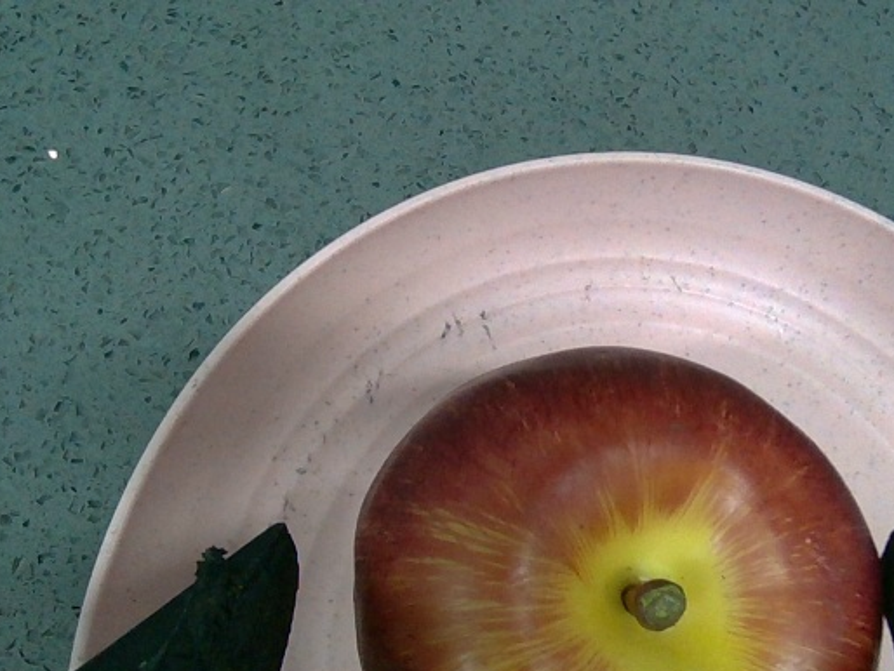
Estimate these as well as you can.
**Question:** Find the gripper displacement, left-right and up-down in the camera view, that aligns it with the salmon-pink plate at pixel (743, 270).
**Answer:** right by 4.5 cm / up by 1.6 cm

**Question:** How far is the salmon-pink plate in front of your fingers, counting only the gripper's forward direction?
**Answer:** 8.6 cm

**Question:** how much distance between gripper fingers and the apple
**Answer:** 1.9 cm

